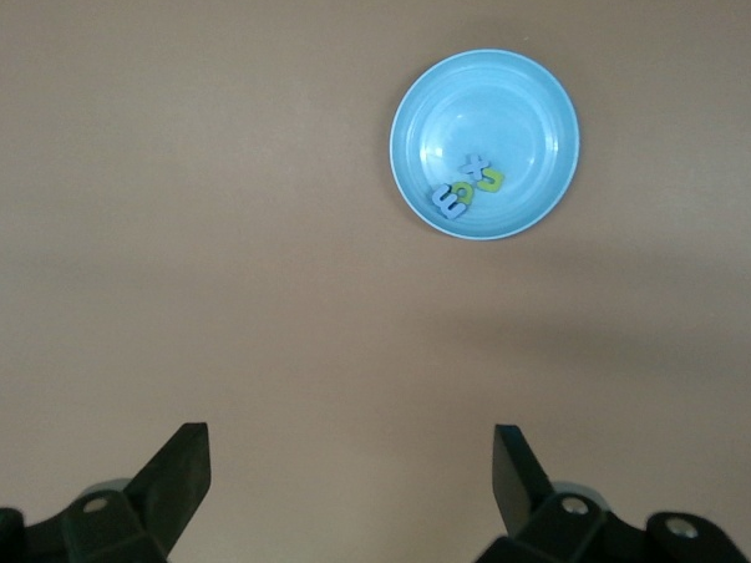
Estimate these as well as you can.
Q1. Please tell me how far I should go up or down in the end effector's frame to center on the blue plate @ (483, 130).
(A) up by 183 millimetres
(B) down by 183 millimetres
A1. (A) up by 183 millimetres

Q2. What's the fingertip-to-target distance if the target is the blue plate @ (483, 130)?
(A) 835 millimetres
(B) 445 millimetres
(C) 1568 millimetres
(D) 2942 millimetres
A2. (B) 445 millimetres

